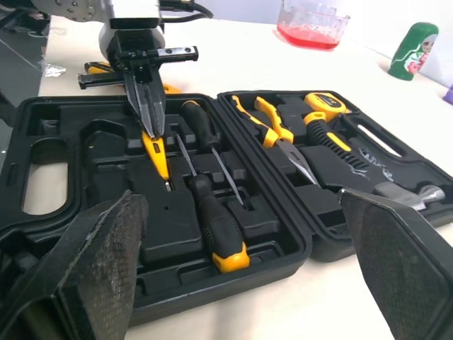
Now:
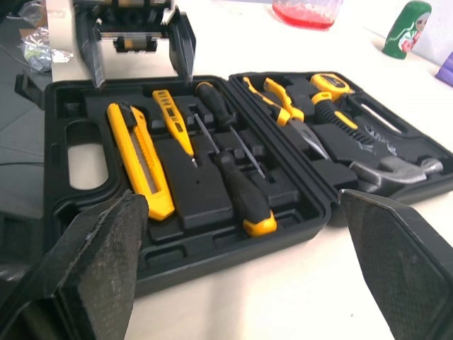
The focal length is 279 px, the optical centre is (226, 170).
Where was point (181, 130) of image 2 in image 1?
[158, 151]
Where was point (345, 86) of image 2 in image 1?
[341, 105]
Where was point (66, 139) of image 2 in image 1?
[30, 159]
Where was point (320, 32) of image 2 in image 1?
[324, 52]
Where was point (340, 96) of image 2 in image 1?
[334, 116]
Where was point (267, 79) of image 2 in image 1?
[258, 98]
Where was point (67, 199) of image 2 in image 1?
[14, 226]
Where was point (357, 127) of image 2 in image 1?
[350, 150]
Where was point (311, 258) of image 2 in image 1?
[288, 299]
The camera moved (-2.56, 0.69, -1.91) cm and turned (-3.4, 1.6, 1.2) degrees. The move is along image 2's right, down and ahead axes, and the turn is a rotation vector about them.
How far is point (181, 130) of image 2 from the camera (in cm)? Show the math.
Match in image 1: (158, 151)
Lens distortion: small
With the camera's turn undone = (158, 151) rotated by (3.4, -1.6, -1.2) degrees = (149, 136)
Disparity in x = 149 − 181 = -32 px
Pixels from centre = 149 − 226 = -77 px
Depth = (focal length × move right − pixels from centre × move ahead) / disparity = (279 × (-2.56) − (-77) × (-1.91)) / (-32) = (-714.24 − 147.07) / (-32) = -861.31 / (-32) = 26.9 cm
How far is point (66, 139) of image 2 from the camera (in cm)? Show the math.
Match in image 1: (30, 159)
Lens distortion: small
With the camera's turn undone = (30, 159) rotated by (3.4, -1.6, -1.2) degrees = (17, 146)
Disparity in x = 17 − 66 = -49 px
Pixels from centre = 17 − 226 = -209 px
Depth = (focal length × move right − pixels from centre × move ahead) / disparity = (279 × (-2.56) − (-209) × (-1.91)) / (-49) = (-714.24 − 399.19) / (-49) = -1113.43 / (-49) = 22.7 cm
